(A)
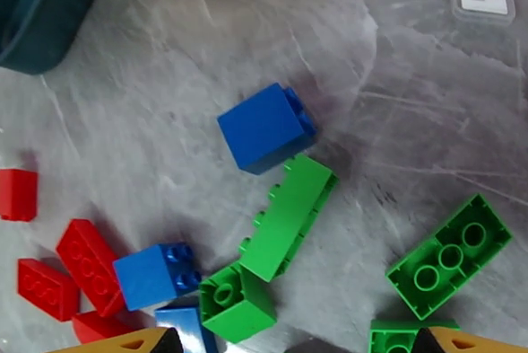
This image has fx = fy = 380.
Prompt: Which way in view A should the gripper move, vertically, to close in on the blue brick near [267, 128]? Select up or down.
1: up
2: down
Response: 1

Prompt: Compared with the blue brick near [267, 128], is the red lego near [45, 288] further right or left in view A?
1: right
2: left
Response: 2

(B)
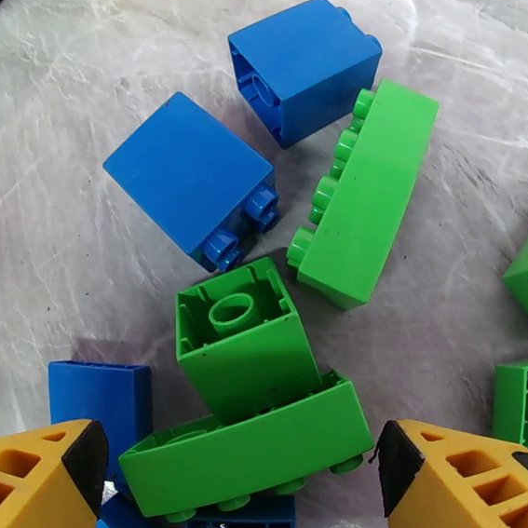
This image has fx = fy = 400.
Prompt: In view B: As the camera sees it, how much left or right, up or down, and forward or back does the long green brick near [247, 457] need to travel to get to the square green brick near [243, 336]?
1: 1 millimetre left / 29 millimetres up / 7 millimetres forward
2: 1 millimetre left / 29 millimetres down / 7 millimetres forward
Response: 1

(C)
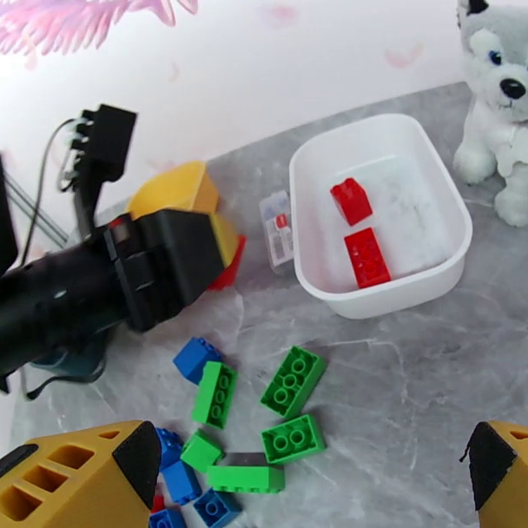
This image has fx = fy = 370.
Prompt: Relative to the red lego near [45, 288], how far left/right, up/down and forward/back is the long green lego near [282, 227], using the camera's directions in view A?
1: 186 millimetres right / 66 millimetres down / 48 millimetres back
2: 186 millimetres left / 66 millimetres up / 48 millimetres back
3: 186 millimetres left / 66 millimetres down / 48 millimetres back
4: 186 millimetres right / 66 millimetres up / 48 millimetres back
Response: 4

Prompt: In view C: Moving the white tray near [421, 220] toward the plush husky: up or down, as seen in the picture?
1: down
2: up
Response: 2

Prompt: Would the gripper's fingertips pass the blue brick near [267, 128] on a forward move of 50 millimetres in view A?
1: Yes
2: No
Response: 2

